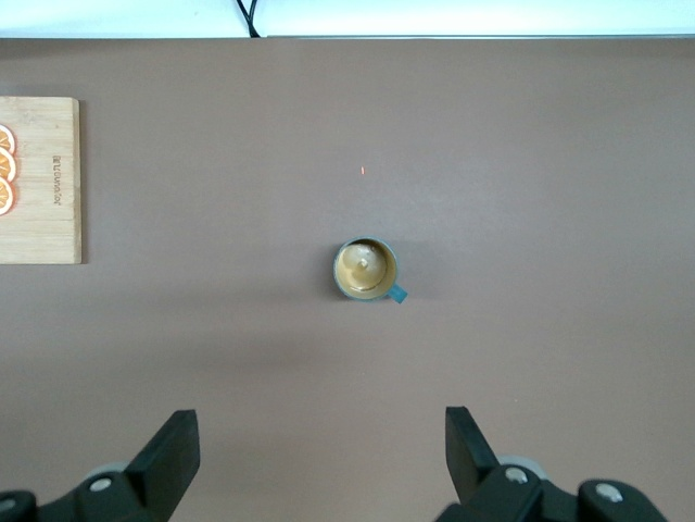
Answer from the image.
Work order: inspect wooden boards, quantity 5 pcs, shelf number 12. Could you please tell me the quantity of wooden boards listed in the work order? 5 pcs
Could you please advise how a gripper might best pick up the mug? Gently, by its rim or handle
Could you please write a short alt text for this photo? A mug sits on a plain tabletop between a wooden board with citrus slice pictures and two dark gripper fingers.
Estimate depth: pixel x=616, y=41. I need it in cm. 60.7 centimeters
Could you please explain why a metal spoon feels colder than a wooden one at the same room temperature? Metal conducts heat away from your hand faster than wood does.
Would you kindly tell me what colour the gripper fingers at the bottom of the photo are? The gripper fingers are black.
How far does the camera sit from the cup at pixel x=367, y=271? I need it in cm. 61.5 centimeters
